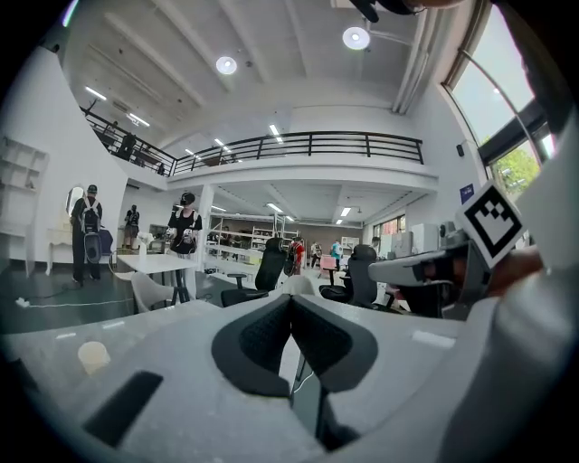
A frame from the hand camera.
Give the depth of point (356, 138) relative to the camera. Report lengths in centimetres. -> About 271.2 centimetres.
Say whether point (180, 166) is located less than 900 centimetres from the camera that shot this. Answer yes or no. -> yes
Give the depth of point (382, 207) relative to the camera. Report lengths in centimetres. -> I'd estimate 448.1 centimetres.
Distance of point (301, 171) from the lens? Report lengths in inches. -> Looks like 105.9 inches.
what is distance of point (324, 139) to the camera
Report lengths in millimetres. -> Close to 2919 millimetres.
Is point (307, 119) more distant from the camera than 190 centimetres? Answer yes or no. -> yes
